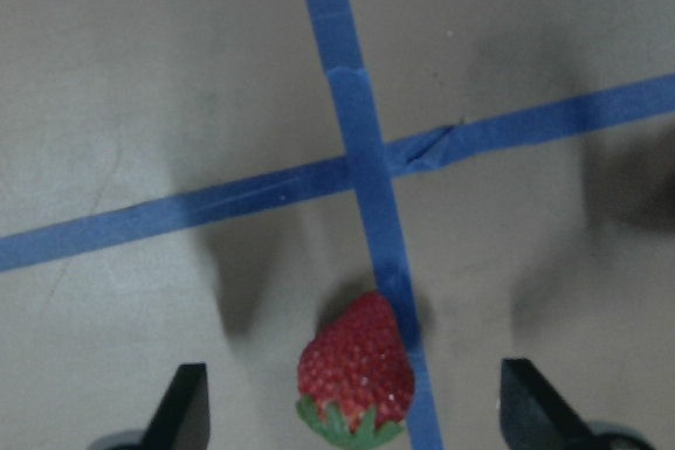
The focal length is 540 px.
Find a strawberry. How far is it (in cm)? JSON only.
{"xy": [357, 381], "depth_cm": 13.5}
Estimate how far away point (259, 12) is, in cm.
13.1
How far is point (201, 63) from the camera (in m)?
0.135
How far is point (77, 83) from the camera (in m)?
0.136
